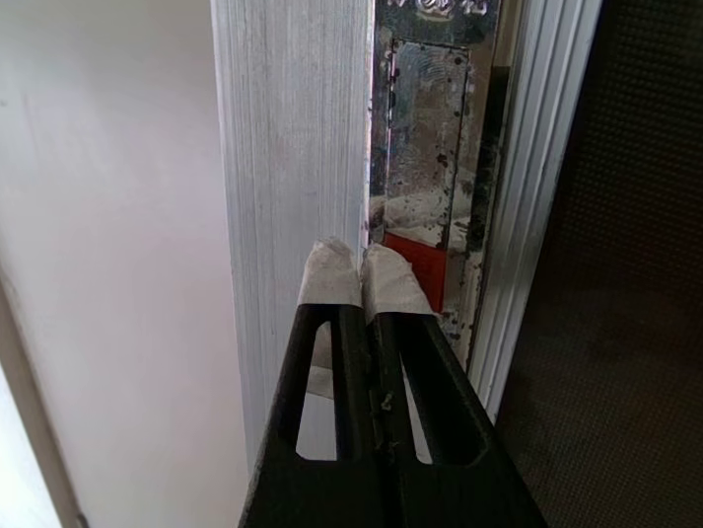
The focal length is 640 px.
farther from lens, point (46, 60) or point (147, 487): Point (147, 487)
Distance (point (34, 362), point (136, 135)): 48.2 cm
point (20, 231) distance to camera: 64.0 cm
